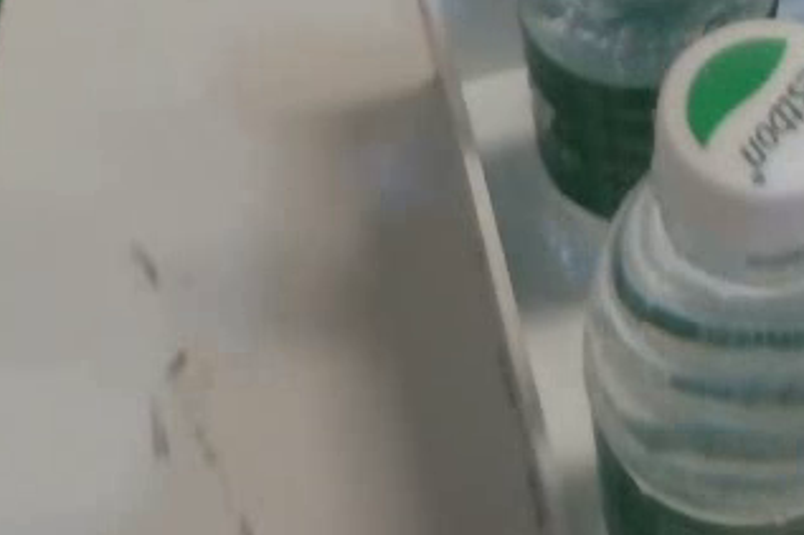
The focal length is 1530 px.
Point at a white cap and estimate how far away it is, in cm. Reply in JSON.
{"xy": [767, 105], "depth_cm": 22.4}
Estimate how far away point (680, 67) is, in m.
0.229
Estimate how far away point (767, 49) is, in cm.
22.8
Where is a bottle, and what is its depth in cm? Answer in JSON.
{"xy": [752, 308], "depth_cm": 24.6}
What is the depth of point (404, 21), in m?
0.479
